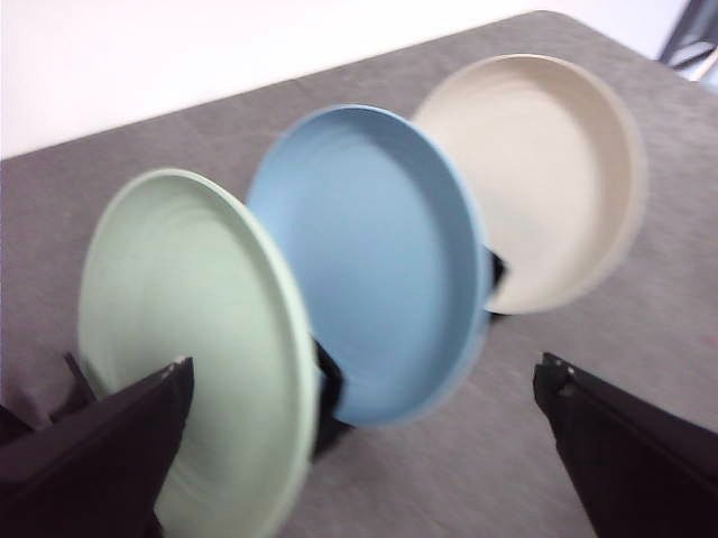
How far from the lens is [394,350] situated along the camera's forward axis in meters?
0.33

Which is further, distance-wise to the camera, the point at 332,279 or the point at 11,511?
the point at 332,279

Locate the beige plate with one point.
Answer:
[540, 179]

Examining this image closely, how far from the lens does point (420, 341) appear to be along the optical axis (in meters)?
0.31

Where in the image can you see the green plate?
[192,337]

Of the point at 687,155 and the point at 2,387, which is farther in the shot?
the point at 687,155

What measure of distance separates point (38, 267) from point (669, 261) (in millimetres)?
585

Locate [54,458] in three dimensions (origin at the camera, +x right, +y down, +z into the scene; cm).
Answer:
(-4.2, 2.5, 6.9)

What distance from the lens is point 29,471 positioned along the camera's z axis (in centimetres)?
6.5

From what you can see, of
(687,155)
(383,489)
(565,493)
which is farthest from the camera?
(687,155)

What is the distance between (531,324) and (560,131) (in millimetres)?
163

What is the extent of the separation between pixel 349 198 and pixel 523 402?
0.670 feet

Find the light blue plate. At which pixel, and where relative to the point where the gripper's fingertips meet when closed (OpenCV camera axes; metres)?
(375, 262), offset (0.004, -0.034, 0.218)

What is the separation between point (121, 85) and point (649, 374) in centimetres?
57.9

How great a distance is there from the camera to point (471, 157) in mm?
440

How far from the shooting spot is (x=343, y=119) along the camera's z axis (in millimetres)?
334

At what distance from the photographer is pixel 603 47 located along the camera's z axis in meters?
0.83

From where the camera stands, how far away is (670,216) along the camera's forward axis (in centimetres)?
56.2

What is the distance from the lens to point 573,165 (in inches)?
15.86

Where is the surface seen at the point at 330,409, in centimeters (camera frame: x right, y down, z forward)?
(-2.4, 9.2, 33.5)
